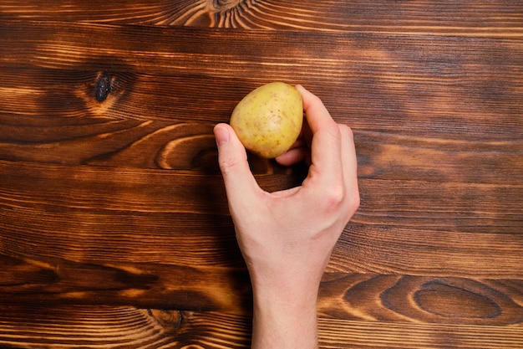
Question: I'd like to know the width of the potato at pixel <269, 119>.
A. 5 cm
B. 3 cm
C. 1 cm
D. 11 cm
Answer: A

